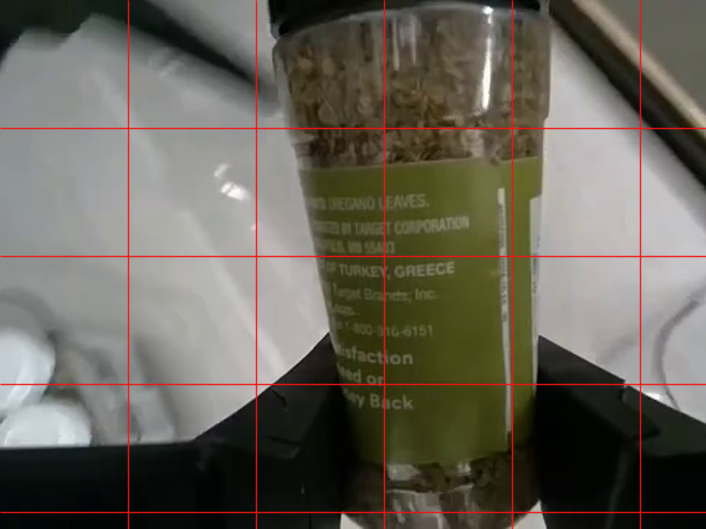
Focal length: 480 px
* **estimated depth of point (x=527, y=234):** 7.0 cm
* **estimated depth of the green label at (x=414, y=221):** 6.5 cm
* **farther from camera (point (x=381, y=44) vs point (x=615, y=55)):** Point (x=615, y=55)
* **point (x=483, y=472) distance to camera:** 7.3 cm
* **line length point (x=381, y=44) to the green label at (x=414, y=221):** 2.3 cm
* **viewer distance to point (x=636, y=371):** 32.4 cm
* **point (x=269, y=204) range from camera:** 39.3 cm
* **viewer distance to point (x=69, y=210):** 41.6 cm
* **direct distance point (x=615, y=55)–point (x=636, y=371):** 25.1 cm
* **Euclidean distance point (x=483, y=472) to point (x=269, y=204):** 34.1 cm
